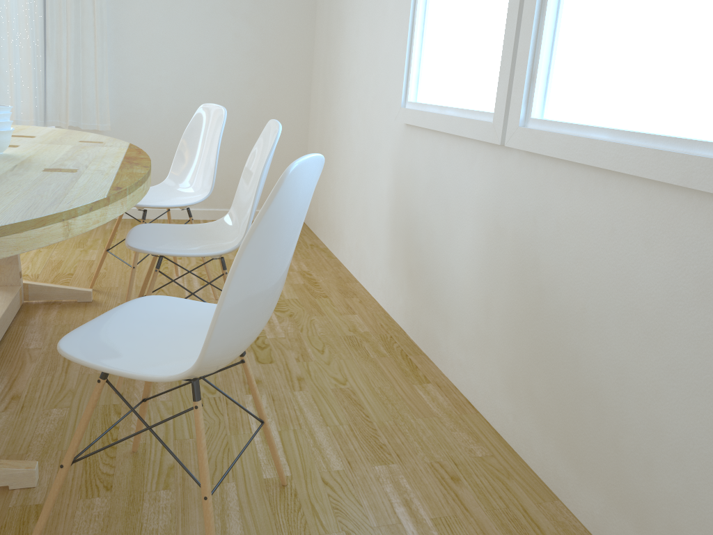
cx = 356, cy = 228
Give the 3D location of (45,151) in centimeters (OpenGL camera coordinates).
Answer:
(-109, 27, -215)

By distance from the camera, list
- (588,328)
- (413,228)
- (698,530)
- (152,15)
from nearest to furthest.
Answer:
(698,530)
(588,328)
(413,228)
(152,15)

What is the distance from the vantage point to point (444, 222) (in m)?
2.36

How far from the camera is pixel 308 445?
182 centimetres

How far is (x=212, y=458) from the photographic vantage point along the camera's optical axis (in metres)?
1.72

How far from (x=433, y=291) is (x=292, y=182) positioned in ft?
4.63

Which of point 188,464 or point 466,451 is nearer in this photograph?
point 188,464

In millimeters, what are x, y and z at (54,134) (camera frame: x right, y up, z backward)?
(-1300, 404, -2653)

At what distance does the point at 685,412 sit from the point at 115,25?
3930 mm

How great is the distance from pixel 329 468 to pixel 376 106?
1.91m

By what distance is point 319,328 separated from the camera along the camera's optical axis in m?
2.68

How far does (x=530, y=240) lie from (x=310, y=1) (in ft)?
10.2

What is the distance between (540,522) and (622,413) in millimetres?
373

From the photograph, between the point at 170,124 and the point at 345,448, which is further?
the point at 170,124

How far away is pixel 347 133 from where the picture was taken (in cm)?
360

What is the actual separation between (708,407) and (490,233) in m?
0.92

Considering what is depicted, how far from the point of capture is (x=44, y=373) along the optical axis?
6.90ft

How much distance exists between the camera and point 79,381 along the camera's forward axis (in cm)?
207

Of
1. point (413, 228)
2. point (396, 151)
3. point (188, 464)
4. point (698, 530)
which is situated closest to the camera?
point (698, 530)

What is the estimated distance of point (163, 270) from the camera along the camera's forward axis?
3275mm

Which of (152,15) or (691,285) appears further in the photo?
(152,15)

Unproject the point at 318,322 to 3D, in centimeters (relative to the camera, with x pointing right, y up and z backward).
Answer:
(-17, -42, -274)

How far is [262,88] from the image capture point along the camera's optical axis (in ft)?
14.4
